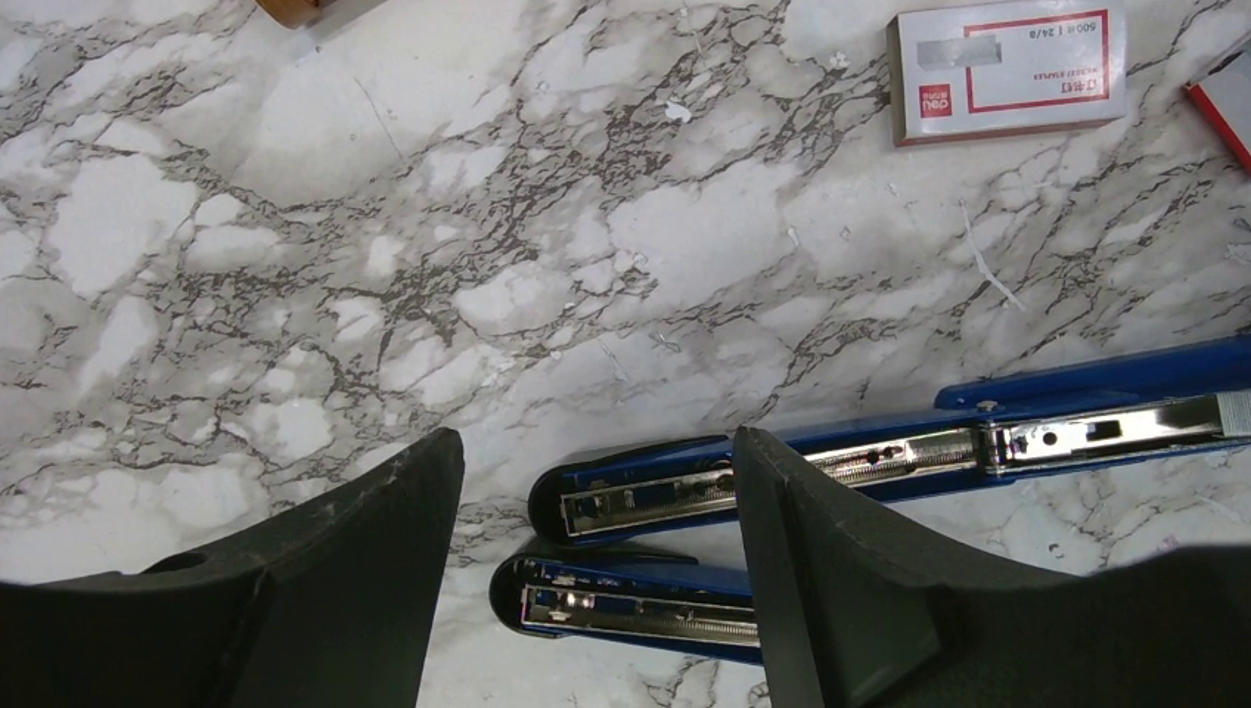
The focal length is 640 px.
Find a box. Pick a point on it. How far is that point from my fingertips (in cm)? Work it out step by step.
Where the fingertips would meet: pixel (600, 442), depth ≈ 14.9 cm
Box: pixel (1005, 67), depth ≈ 19.8 cm
Ahead = object depth - fingertip depth = 19.8 - 14.9 = 4.9 cm
Right of the fingertips ≈ 12.4 cm
Down from the fingertips ≈ -11.1 cm
Total distance = √(ahead² + right² + down²) = √(4.9² + 12.4² + (-11.1)²) = 17.3 cm
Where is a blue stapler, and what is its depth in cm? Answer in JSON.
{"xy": [1127, 409], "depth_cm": 18.8}
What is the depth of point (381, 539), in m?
0.096
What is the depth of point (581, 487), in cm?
19.7
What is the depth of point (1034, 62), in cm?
19.7
